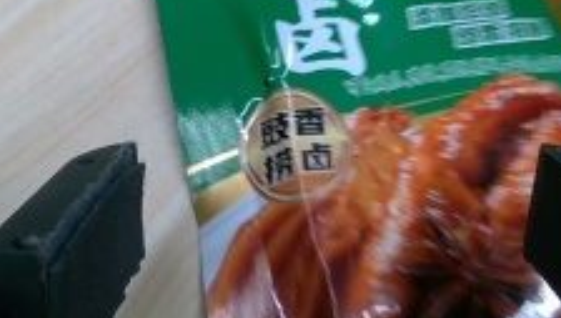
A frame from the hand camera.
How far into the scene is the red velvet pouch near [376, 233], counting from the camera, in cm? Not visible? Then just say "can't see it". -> can't see it
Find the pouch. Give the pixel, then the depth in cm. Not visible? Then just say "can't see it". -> [359, 3], 13.2 centimetres
